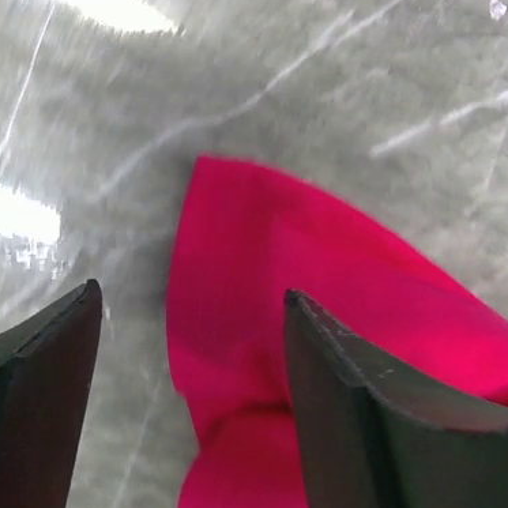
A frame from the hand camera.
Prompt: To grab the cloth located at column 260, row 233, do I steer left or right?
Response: right

